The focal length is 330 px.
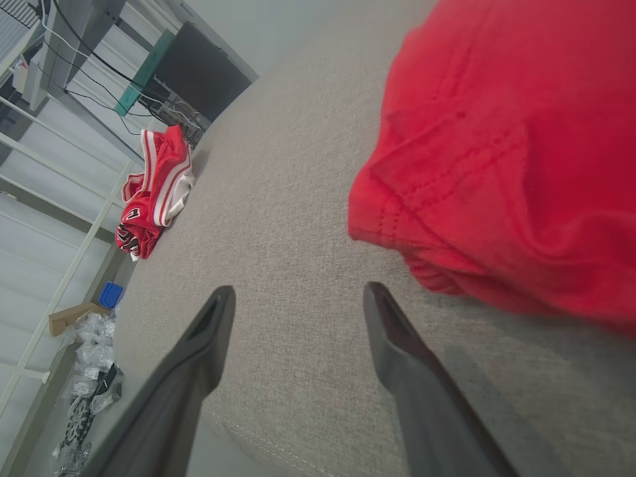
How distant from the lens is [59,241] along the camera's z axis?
81.05 inches

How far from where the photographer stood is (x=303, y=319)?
187mm

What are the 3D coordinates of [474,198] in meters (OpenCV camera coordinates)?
(0.037, -0.009, 0.082)

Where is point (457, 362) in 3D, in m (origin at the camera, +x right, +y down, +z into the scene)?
(0.053, 0.047, 0.124)

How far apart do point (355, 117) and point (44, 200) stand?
254.2 cm

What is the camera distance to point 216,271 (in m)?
0.279

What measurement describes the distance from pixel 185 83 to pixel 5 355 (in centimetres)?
191.6

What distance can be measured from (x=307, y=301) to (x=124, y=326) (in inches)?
14.26

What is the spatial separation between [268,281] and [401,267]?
0.100m

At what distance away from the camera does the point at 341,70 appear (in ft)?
0.919

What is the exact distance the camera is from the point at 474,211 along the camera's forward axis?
81 millimetres

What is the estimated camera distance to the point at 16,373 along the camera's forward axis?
1739mm

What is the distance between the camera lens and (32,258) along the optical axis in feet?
6.327

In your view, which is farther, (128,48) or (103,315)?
(128,48)

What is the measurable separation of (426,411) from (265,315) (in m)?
0.157

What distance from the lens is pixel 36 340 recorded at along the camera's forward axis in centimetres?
185.0

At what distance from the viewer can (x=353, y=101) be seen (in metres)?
0.241

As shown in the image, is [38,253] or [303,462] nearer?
[303,462]

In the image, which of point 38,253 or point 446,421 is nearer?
point 446,421

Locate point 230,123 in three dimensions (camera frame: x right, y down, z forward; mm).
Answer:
(-123, -159, 462)

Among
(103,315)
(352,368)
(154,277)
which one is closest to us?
(352,368)

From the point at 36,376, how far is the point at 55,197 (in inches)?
45.07

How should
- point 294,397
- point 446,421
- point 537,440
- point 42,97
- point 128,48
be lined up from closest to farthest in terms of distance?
1. point 446,421
2. point 537,440
3. point 294,397
4. point 42,97
5. point 128,48
